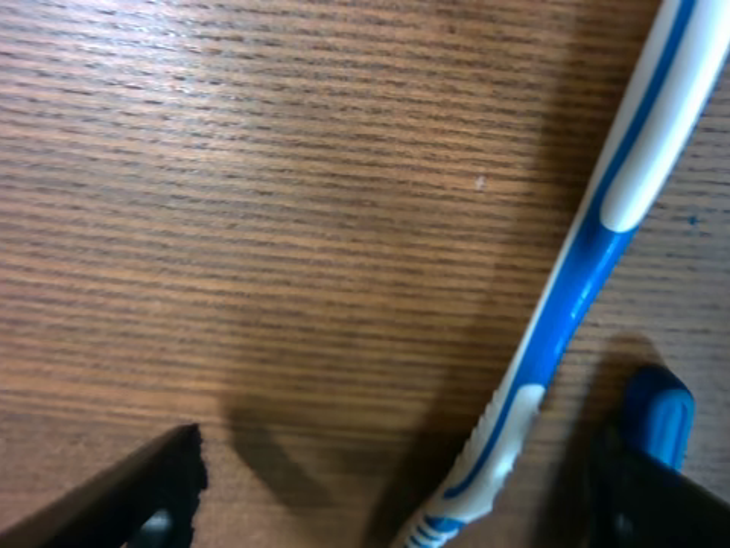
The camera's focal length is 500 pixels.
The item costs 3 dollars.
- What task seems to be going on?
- Picking up a small item
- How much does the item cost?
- The item costs 3 dollars.
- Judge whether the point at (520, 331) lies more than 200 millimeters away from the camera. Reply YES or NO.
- NO
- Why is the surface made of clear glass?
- The surface isn't clear glass; it's brown with a wood grain.
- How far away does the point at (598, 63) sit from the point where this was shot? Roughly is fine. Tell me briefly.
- I'd estimate 77 millimeters.
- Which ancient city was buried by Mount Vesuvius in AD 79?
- Pompeii was buried by the eruption of Mount Vesuvius in AD 79.
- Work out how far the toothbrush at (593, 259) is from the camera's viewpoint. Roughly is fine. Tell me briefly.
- Looks like 81 millimeters.
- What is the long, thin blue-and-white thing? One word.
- Handle
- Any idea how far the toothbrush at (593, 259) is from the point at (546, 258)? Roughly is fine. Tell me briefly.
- Around 11 millimeters, point to point.
